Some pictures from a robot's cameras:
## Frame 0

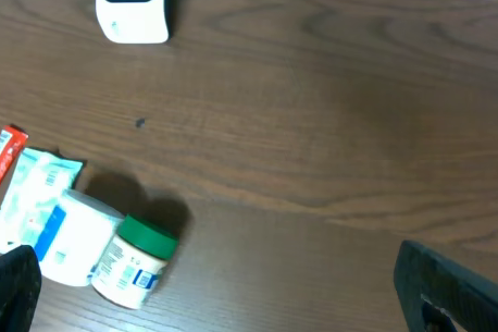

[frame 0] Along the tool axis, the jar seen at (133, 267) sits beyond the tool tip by 20.8 cm.
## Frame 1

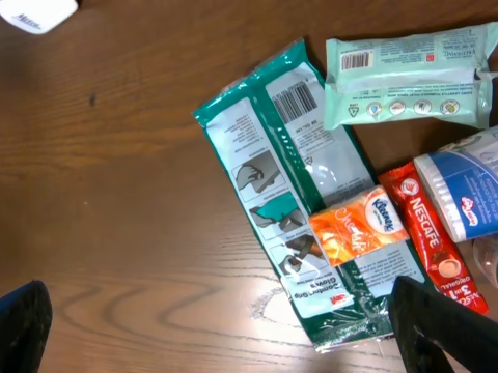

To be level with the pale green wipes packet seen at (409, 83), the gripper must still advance 22.2 cm.
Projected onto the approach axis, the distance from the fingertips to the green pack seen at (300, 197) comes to 23.7 cm.
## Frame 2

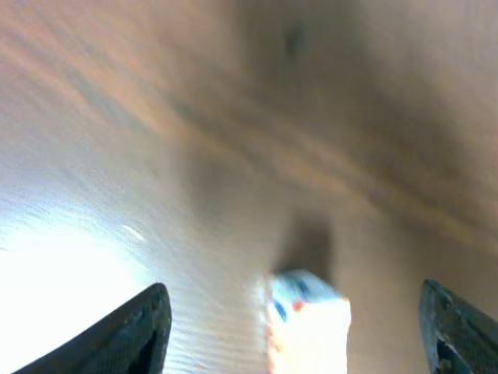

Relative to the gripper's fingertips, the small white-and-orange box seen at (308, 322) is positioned 0.9 cm to the right, 5.1 cm down and 4.6 cm forward.
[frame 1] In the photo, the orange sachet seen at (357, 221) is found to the right of the gripper.
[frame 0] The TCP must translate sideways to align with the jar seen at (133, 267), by 8.2 cm to the left.
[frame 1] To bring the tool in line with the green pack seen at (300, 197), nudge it right.
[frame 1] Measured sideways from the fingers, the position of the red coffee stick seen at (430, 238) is 19.6 cm to the right.
